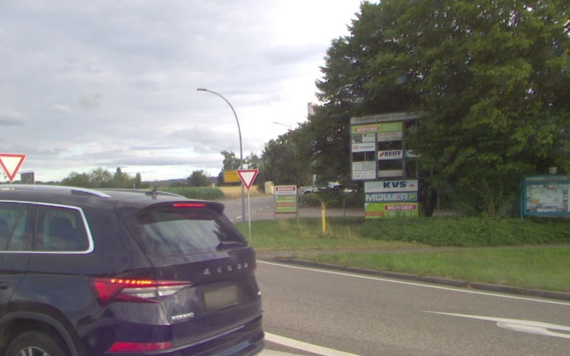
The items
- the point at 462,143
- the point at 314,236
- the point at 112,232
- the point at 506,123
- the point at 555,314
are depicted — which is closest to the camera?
the point at 112,232

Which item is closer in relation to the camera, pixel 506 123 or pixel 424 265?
pixel 424 265

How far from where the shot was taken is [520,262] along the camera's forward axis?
14020mm

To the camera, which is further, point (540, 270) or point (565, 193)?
point (565, 193)

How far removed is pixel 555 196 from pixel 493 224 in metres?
3.17

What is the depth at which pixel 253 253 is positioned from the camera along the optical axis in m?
3.91

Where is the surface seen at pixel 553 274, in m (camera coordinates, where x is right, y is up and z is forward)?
(5.38, -1.91, 11.38)

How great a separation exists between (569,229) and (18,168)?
19.0 m

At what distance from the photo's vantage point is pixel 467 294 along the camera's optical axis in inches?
376

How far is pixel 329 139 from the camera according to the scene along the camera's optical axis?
91.3ft

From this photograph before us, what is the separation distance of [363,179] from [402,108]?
3.91m

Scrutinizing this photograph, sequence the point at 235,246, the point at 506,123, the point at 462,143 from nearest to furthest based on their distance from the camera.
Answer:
1. the point at 235,246
2. the point at 506,123
3. the point at 462,143

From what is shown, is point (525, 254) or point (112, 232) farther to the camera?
point (525, 254)

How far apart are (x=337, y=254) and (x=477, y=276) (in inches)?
176

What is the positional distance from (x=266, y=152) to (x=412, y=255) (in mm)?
41893

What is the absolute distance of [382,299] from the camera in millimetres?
8976

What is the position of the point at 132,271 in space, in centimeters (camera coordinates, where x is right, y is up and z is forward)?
(-91, -54, 302)

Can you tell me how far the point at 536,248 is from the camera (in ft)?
61.5

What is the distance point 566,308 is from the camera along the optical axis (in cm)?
858

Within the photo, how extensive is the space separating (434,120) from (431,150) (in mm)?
1146

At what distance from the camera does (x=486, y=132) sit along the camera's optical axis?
71.5 ft

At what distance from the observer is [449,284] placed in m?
10.6

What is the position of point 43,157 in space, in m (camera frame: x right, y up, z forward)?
(-6.66, 0.56, 13.83)
